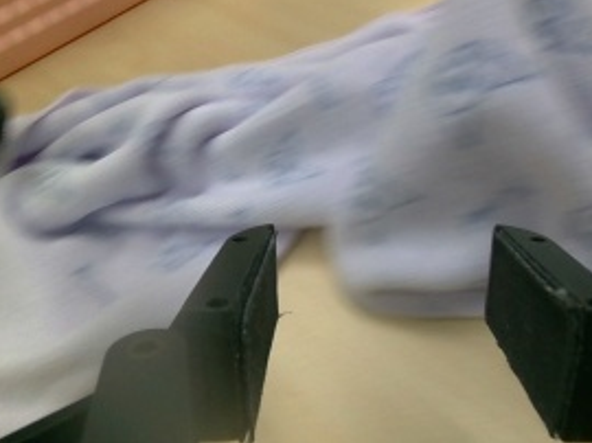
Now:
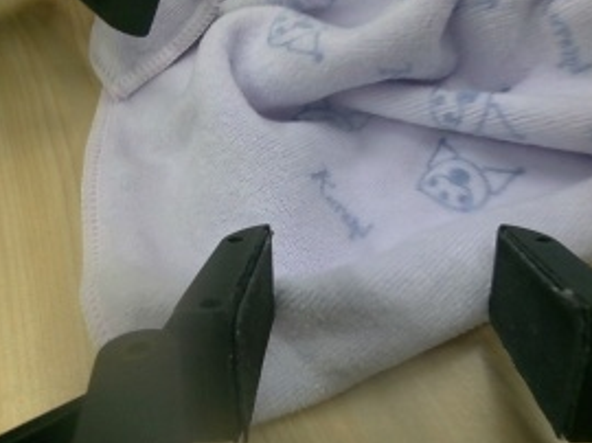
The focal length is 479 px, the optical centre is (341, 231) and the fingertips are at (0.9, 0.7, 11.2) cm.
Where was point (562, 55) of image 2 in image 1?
[222, 173]
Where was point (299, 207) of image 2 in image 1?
[63, 292]
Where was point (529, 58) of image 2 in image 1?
[206, 176]
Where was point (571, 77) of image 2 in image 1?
[227, 183]
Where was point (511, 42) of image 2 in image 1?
[191, 171]
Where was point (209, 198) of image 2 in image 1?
out of view
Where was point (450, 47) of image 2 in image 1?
[156, 175]
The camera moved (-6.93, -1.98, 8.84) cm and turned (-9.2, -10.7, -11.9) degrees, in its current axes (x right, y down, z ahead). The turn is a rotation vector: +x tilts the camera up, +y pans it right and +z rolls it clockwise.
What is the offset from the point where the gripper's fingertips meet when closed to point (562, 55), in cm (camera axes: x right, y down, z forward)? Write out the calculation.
Match in image 1: (222, 173)
Lens distortion: small
Without the rotation = (222, 173) rotated by (9.2, 10.7, 11.9) degrees = (333, 81)
Disparity in x = 333 - 562 = -229 px
Pixels from centre = 333 - 341 = -8 px
Depth = (focal length * move right - pixels from centre * move ahead) / disparity = (479 * (-6.93) - (-8) * 8.84) / (-229) = (-3319.47 - (-70.72)) / (-229) = -3248.75 / (-229) = 14.2 cm
Right of the camera = (x - centre x) * depth / focal length = (562 - 341) * 14.2 / 479 = 6.6 cm
Down from the camera = (y - centre y) * depth / focal length = (55 - 231) * 14.2 / 479 = -5.2 cm
Offset = (right, down, depth) - fingertips = (6.6, -5.2, 14.2) - (0.9, 0.7, 11.2) = (5.7, -5.9, 3.0) cm
Would closing now pinch that exact spot? no
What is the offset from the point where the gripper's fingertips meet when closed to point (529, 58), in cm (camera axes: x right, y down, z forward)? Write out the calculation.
Match in image 1: (206, 176)
Lens distortion: small
Without the rotation = (206, 176) rotated by (9.2, 10.7, 11.9) degrees = (317, 81)
Disparity in x = 317 - 529 = -212 px
Pixels from centre = 317 - 341 = -24 px
Depth = (focal length * move right - pixels from centre * move ahead) / disparity = (479 * (-6.93) - (-24) * 8.84) / (-212) = (-3319.47 - (-212.16)) / (-212) = -3107.31 / (-212) = 14.7 cm
Right of the camera = (x - centre x) * depth / focal length = (529 - 341) * 14.7 / 479 = 5.8 cm
Down from the camera = (y - centre y) * depth / focal length = (58 - 231) * 14.7 / 479 = -5.3 cm
Offset = (right, down, depth) - fingertips = (5.8, -5.3, 14.7) - (0.9, 0.7, 11.2) = (4.9, -6.0, 3.5) cm
Would closing now pinch that exact spot? no
